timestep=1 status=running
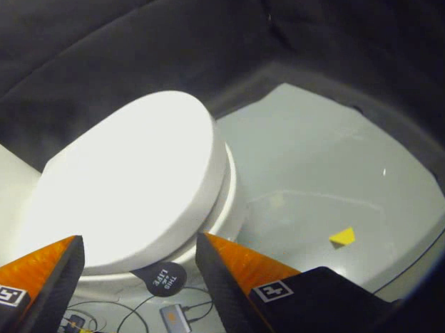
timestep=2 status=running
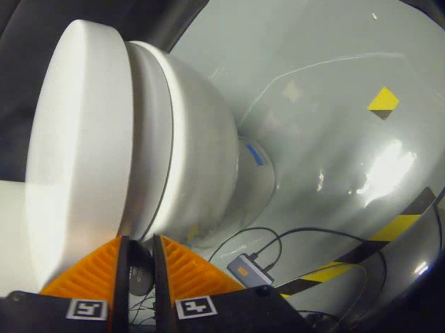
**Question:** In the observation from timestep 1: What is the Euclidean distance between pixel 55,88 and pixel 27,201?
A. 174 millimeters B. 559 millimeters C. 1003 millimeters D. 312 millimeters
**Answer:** B. 559 millimeters

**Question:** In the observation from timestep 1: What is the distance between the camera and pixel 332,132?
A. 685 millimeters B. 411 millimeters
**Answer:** A. 685 millimeters

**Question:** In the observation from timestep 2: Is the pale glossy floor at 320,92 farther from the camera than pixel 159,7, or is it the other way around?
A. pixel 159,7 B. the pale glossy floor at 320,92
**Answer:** A. pixel 159,7

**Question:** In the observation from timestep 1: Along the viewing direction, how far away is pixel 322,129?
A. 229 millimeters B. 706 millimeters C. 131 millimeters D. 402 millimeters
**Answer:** B. 706 millimeters

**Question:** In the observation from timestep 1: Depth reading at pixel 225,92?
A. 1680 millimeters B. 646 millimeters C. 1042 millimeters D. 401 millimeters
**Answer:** C. 1042 millimeters

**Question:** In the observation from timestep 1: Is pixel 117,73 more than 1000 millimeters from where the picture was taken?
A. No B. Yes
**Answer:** A. No

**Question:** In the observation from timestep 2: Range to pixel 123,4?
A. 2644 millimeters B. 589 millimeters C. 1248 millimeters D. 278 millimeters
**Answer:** B. 589 millimeters

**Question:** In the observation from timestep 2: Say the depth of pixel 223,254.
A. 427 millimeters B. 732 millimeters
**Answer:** A. 427 millimeters

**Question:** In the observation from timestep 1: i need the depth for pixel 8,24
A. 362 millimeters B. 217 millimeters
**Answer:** A. 362 millimeters

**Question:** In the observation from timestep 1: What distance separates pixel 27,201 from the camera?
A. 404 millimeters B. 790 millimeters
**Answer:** A. 404 millimeters

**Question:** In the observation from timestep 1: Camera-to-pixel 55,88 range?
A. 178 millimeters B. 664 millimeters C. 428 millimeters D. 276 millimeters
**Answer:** B. 664 millimeters

